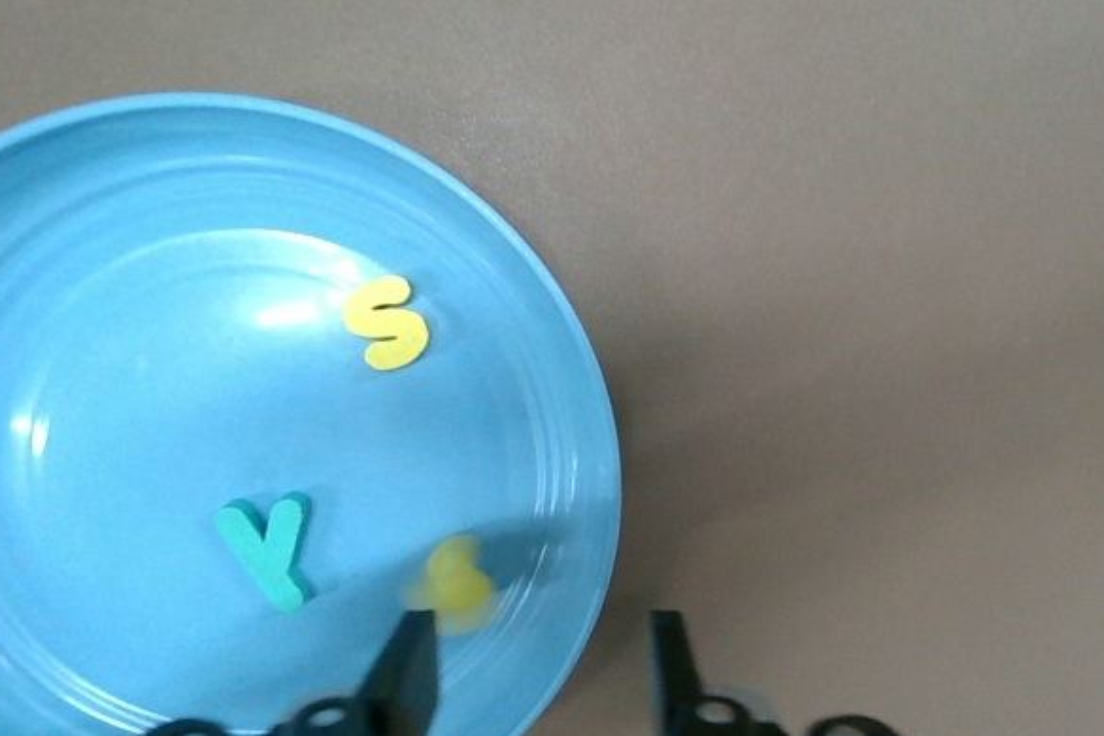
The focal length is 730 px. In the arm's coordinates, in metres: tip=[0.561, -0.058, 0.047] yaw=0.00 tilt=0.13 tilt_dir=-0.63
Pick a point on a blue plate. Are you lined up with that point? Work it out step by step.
Blue plate: pixel (91, 251)
Where the gripper would land: (535, 572)
Error right in the image ≈ -0.111 m
Error up in the image ≈ 0.090 m
Image right, in the arm's axes = (cos(yaw), sin(yaw)) = (cos(0.00), sin(0.00)) = (1.000, 0.000)
Image up, in the arm's axes = (-sin(yaw), cos(yaw)) = (0.000, 1.000)
Move = error right × image right + error up × image up = -0.111 × (1.000, 0.000) + 0.090 × (0.000, 1.000) = (-0.111, 0.090) m
Target = tip + move = (0.561, -0.058) + (-0.111, 0.090) = (0.450, 0.032) m
Distance to move = √((-0.111)² + 0.090²) = 0.143 m
Lined up (within 0.02 m)? 0.143 ≥ 0.02, so no
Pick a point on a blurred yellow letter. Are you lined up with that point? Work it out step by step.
Blurred yellow letter: pixel (459, 584)
Where the gripper would land: (535, 572)
Error right in the image ≈ -0.021 m
Error up in the image ≈ -0.004 m
Image right, in the arm's axes = (cos(yaw), sin(yaw)) = (cos(0.00), sin(0.00)) = (1.000, 0.000)
Image up, in the arm's axes = (-sin(yaw), cos(yaw)) = (0.000, 1.000)
Move = error right × image right + error up × image up = -0.021 × (1.000, 0.000) + (-0.004) × (0.000, 1.000) = (-0.021, -0.004) m
Target = tip + move = (0.561, -0.058) + (-0.021, -0.004) = (0.540, -0.062) m
Distance to move = √((-0.021)² + (-0.004)²) = 0.021 m
Lined up (within 0.02 m)? 0.021 ≥ 0.02, so no
